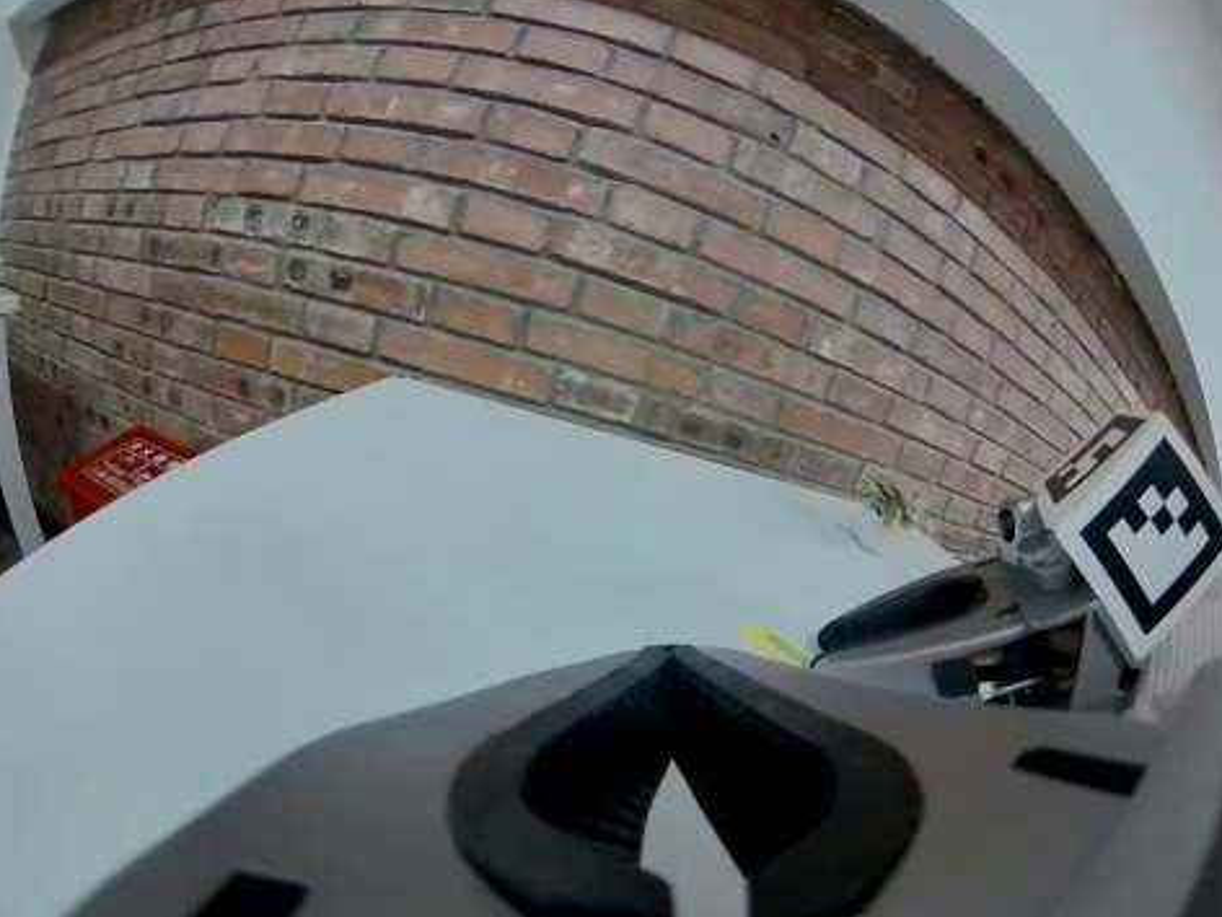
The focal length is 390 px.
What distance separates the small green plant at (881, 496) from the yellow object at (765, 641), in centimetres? 25.6 centimeters
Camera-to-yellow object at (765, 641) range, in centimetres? 22.3 centimeters
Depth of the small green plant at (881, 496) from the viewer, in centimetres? 39.4 centimeters
